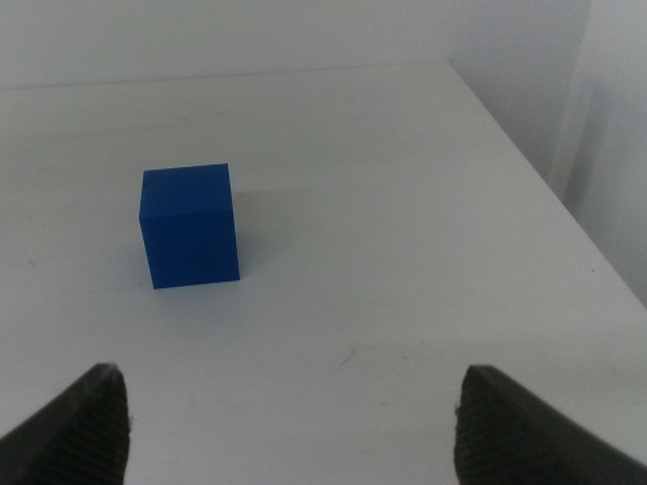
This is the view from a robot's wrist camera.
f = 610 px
Robot self-check: advance 30 centimeters in gripper direction; still short of the blue cube at <189, 225>? Yes or no?
no
Left or right: which way must the jaws travel to line up with the blue cube at <189, 225>? Use a full sentence.
Aligning the TCP with the blue cube at <189, 225> requires a shift to the left.
